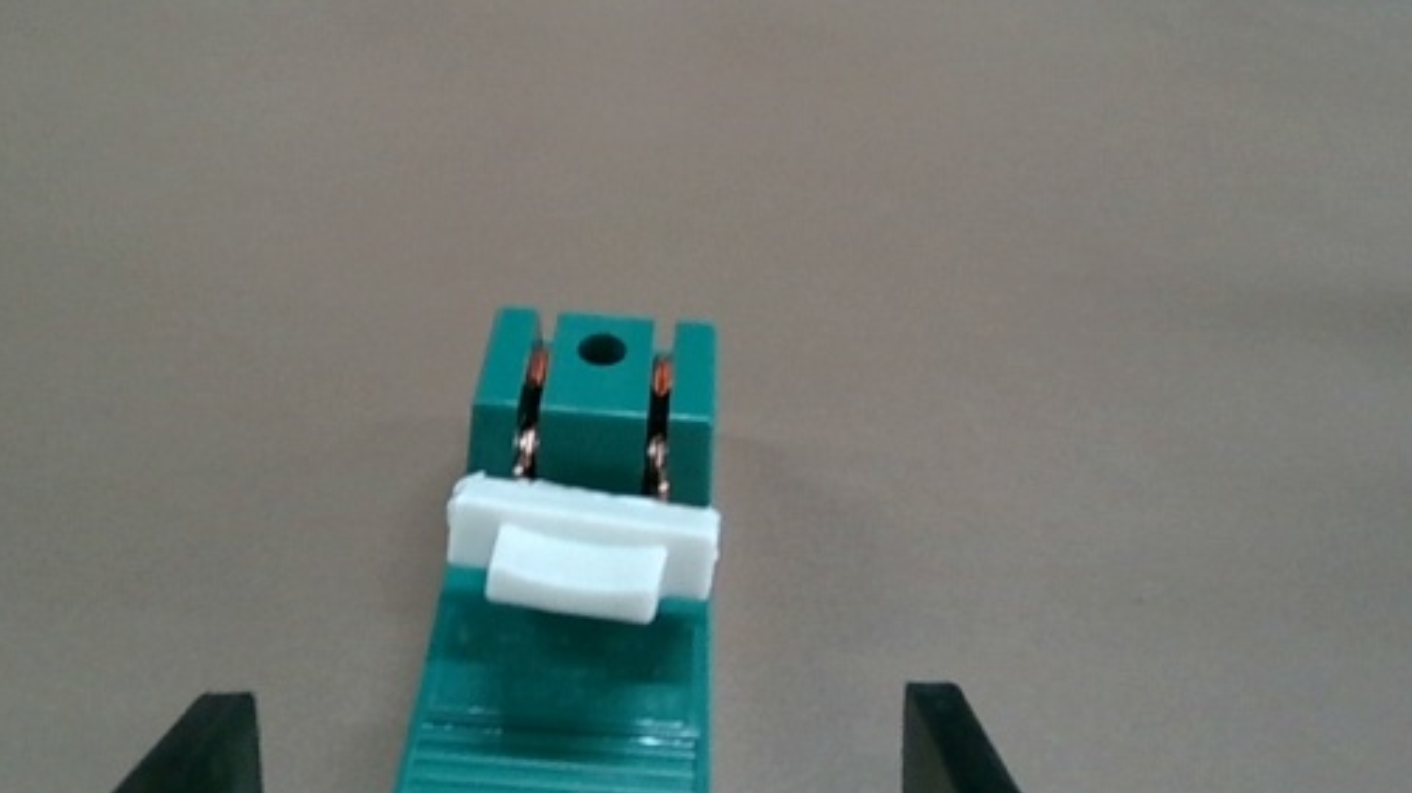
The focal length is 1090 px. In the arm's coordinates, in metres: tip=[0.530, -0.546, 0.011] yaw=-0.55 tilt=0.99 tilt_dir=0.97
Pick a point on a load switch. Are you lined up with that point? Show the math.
Load switch: at (566, 740)
Going straight down, the gripper lands at: (587, 711)
Gap right in the image ≈ -0.002 m
Gap up in the image ≈ -0.012 m
Image right, in the arm's axes = (cos(yaw), sin(yaw)) = (cos(-0.55), sin(-0.55)) = (0.853, -0.523)
Image up, in the arm's axes = (-sin(yaw), cos(yaw)) = (0.523, 0.853)
Move = gap right · image right + gap up · image up = -0.002 · (0.853, -0.523) + (-0.012) · (0.523, 0.853) = (-0.008, -0.009) m
Goal = tip + move = (0.530, -0.546) + (-0.008, -0.009) = (0.522, -0.555) m
Distance to move = √((-0.008)² + (-0.009)²) = 0.012 m
Lined up (within 0.02 m)? 0.012 < 0.02, so yes
